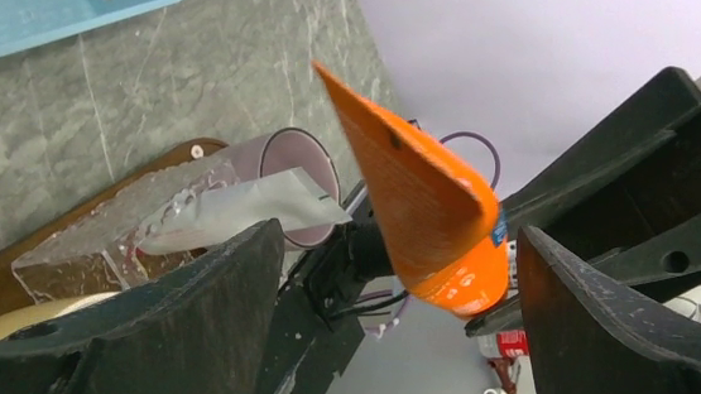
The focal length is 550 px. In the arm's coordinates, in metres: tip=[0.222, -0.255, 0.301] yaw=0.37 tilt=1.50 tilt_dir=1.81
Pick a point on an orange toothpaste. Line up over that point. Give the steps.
Orange toothpaste: at (438, 215)
Spot straight below the gripper: (398, 235)
Offset right in the image ≈ -0.011 m, after correcting for the viewing angle (in raw pixels, the point is right of the landing spot)
Offset up in the image ≈ -0.003 m
Image right, in the arm's axes = (cos(yaw), sin(yaw)) = (cos(0.37), sin(0.37)) = (0.932, 0.362)
Image up, in the arm's axes = (-sin(yaw), cos(yaw)) = (-0.362, 0.932)
Move = offset right × image right + offset up × image up = -0.011 × (0.932, 0.362) + (-0.003) × (-0.362, 0.932) = (-0.009, -0.007) m
New position = tip + move = (0.222, -0.255) + (-0.009, -0.007) = (0.213, -0.262) m
Distance to move = √((-0.009)² + (-0.007)²) = 0.011 m
Lined up to begin with (within 0.02 m)? 0.011 < 0.02, so yes
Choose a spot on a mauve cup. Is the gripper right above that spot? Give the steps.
Mauve cup: at (286, 149)
Spot straight below the gripper: (398, 235)
Offset right in the image ≈ 0.136 m, after correcting for the viewing angle (in raw pixels, the point is left of the landing spot)
Offset up in the image ≈ 0.159 m
Image right, in the arm's axes = (cos(yaw), sin(yaw)) = (cos(0.37), sin(0.37)) = (0.932, 0.362)
Image up, in the arm's axes = (-sin(yaw), cos(yaw)) = (-0.362, 0.932)
Move = offset right × image right + offset up × image up = 0.136 × (0.932, 0.362) + 0.159 × (-0.362, 0.932) = (0.069, 0.197) m
New position = tip + move = (0.222, -0.255) + (0.069, 0.197) = (0.291, -0.058) m
Distance to move = √(0.069² + 0.197²) = 0.209 m
Lined up (within 0.02 m)? 0.209 ≥ 0.02, so no
